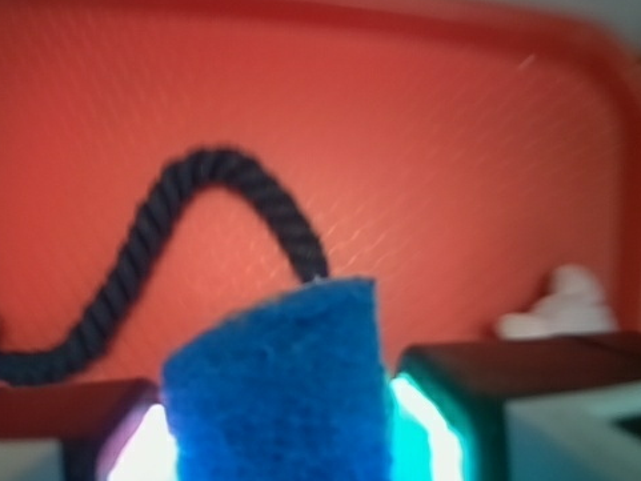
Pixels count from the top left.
<question>Give me the depth of the spot at column 145, row 152. [centimetres] Tell me briefly.</question>
<answer>I'd say 20.7 cm.</answer>
<question>The spot at column 68, row 360 or the spot at column 572, row 196, farther from camera? Tell me briefly.</question>
<answer>The spot at column 572, row 196 is farther.</answer>
<question>Estimate the camera's range to the spot at column 137, row 272. [centimetres] Tell me briefly.</question>
<answer>18.6 cm.</answer>
